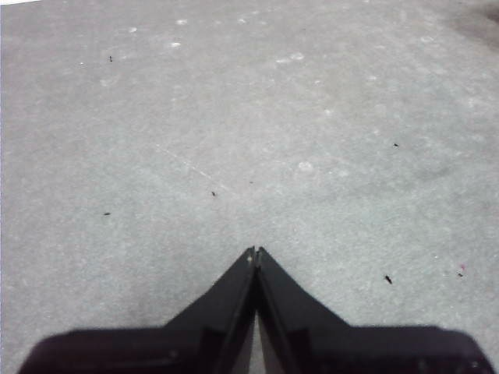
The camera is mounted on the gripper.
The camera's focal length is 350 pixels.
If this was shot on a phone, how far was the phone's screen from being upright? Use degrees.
45
